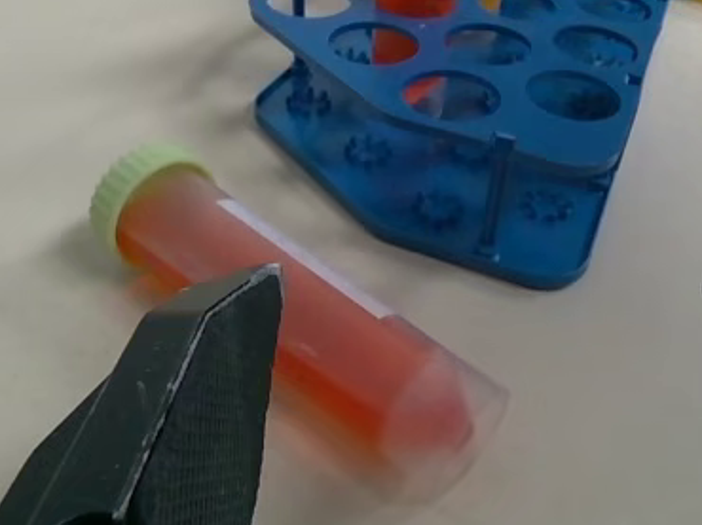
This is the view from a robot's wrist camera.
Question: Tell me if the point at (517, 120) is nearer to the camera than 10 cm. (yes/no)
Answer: no

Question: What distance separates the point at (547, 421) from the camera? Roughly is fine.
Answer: roughly 18 cm

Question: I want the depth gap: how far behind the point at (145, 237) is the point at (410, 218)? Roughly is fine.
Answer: roughly 3 cm

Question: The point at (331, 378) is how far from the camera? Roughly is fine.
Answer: roughly 17 cm

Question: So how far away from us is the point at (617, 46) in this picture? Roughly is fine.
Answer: roughly 24 cm

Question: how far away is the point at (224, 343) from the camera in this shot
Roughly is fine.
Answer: roughly 8 cm

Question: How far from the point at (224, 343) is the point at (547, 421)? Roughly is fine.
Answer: roughly 11 cm

